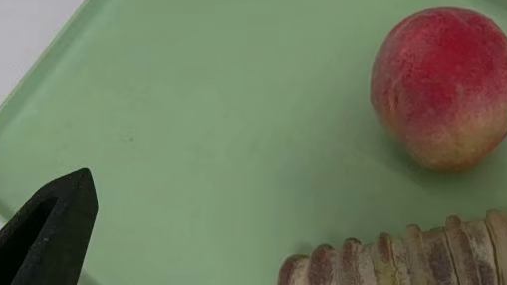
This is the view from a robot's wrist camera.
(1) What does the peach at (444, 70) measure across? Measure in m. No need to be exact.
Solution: 0.07 meters
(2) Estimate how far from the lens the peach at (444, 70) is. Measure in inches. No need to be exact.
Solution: 11 inches
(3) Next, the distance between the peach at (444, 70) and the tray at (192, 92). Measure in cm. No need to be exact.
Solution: 17 centimeters
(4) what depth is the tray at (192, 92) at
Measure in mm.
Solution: 393 millimeters
